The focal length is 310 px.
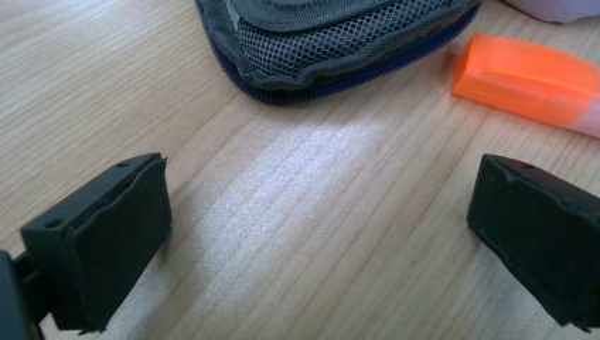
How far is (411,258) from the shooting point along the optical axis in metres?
0.09

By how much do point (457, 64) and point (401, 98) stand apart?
0.084ft

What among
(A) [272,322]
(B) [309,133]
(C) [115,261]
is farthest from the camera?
(B) [309,133]

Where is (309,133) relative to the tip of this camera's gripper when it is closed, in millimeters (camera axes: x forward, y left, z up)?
(1, 2, 8)

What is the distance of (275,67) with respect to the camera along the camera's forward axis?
105 mm

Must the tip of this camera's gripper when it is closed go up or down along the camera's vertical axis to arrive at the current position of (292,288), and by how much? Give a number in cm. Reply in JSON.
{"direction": "down", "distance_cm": 3.9}

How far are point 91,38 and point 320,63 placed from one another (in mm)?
97

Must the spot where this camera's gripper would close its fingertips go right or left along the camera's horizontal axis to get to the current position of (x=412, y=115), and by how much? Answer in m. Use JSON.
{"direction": "right", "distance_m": 0.036}

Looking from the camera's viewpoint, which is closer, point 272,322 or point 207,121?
point 272,322

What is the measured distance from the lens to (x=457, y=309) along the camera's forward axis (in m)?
0.09

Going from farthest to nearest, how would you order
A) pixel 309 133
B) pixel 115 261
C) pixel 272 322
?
pixel 309 133
pixel 272 322
pixel 115 261

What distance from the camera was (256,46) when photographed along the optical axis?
0.11m

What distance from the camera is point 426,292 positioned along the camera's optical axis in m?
0.09

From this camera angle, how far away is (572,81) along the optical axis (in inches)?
3.94

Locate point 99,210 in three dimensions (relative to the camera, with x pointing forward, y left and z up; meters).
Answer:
(0.059, 0.039, -0.008)

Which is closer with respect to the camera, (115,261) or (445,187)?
(115,261)

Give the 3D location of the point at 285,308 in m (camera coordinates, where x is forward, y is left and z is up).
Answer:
(0.087, 0.004, -0.039)

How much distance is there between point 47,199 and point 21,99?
0.142 feet

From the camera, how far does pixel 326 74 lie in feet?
0.33

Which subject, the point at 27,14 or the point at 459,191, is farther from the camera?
the point at 27,14

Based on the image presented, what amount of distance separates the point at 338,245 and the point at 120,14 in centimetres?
13.0

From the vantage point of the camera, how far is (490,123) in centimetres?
11.0

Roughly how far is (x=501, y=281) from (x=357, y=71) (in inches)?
3.08

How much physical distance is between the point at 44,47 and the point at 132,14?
36 mm

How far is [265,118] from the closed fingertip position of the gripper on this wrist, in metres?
0.02

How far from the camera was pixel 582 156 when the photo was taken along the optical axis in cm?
10.6

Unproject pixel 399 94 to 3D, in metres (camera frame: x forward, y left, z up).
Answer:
(0.115, -0.037, 0.029)
